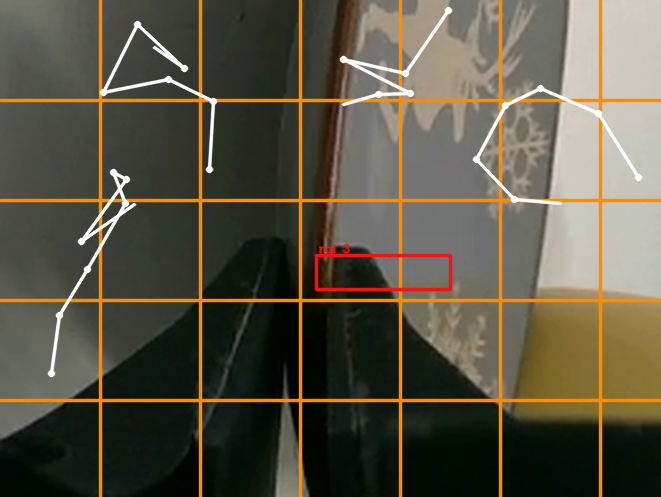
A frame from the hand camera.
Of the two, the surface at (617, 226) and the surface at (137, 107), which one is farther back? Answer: the surface at (617, 226)
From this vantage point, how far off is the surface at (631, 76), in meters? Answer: 0.449 m
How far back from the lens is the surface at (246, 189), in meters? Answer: 0.212 m
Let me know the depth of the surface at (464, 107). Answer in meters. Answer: 0.236 m
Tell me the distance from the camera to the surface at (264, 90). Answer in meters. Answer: 0.209 m
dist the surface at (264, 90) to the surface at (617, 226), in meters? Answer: 0.311 m
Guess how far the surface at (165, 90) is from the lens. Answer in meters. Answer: 0.182 m
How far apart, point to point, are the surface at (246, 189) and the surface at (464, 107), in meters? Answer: 0.059 m
